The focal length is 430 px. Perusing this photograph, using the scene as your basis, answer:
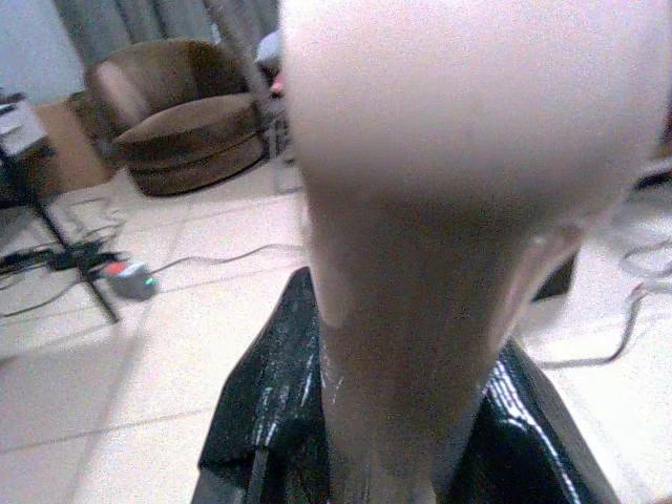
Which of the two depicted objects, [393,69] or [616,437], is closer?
[393,69]

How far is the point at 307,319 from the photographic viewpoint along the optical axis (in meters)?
0.068

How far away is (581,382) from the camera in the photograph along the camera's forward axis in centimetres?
86.2

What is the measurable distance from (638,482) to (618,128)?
2.958 feet

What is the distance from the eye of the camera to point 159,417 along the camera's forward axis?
981 mm

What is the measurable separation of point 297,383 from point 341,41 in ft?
0.143

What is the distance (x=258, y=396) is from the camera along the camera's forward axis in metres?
0.058

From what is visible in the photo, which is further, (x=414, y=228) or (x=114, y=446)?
(x=114, y=446)

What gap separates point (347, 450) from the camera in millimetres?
61

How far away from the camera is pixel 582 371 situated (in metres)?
0.881

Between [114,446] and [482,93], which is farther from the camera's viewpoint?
[114,446]

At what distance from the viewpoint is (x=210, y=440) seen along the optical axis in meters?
0.059

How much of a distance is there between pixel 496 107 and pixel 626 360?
3.433 ft

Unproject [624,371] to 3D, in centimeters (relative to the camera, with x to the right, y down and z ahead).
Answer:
(58.3, 24.4, 86.5)

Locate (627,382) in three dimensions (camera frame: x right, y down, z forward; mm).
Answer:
(576, 262, 846)

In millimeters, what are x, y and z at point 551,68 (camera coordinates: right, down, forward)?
(24, -20, 48)

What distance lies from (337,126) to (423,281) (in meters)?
0.021

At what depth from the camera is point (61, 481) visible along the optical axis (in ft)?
2.928

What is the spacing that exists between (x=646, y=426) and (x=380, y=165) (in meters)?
0.974

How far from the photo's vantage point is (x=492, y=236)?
5.0 centimetres

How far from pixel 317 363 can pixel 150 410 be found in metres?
1.098
